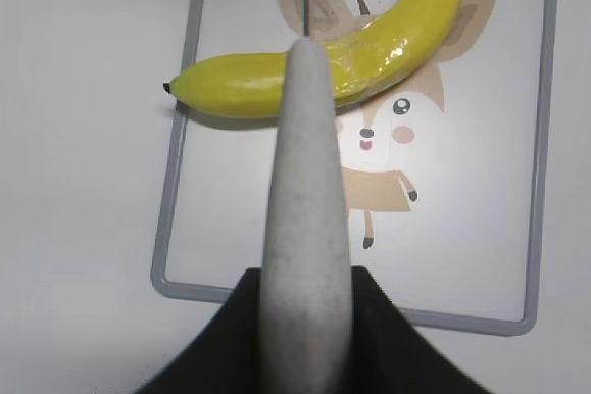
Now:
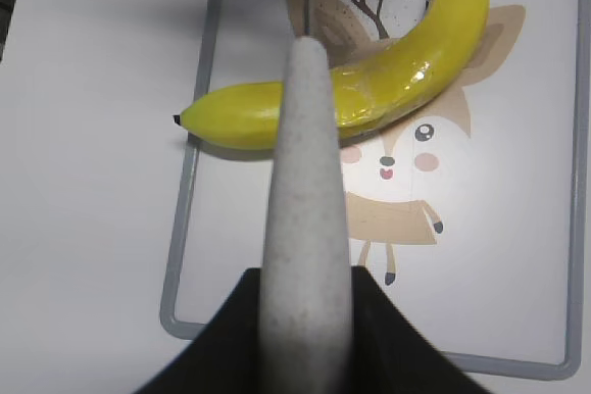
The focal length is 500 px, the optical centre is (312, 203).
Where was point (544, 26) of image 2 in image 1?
[514, 8]
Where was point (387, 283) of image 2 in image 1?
[365, 247]
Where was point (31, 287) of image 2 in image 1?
[21, 249]
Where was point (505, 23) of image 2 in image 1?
[478, 5]
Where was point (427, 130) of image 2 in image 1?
[404, 104]
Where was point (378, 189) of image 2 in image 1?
[357, 159]
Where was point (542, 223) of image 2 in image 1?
[506, 192]
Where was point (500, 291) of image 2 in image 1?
[467, 254]
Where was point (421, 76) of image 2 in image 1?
[400, 52]
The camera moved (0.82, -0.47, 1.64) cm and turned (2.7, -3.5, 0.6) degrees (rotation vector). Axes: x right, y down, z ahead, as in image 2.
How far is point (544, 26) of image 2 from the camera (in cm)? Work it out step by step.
Same point in image 1: (514, 8)
Lens distortion: small
With the camera's turn undone = (514, 8) rotated by (-2.7, 3.5, -0.6) degrees = (545, 28)
Disparity in y = 28 − 26 = 2 px, too small to triangulate
Depth ≈ 28.6 cm
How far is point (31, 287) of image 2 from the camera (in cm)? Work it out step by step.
Same point in image 1: (21, 249)
Lens distortion: small
With the camera's turn undone = (21, 249) rotated by (-2.7, 3.5, -0.6) degrees = (60, 274)
Disparity in x = 60 − 31 = 29 px
Pixels from centre = 60 − 312 = -252 px
Depth = (focal length × move right − pixels from centre × move ahead) / disparity = (500 × 0.82 − (-252) × 1.64) / 29 = (410 − (-413.28)) / 29 = 823.28 / 29 = 28.4 cm
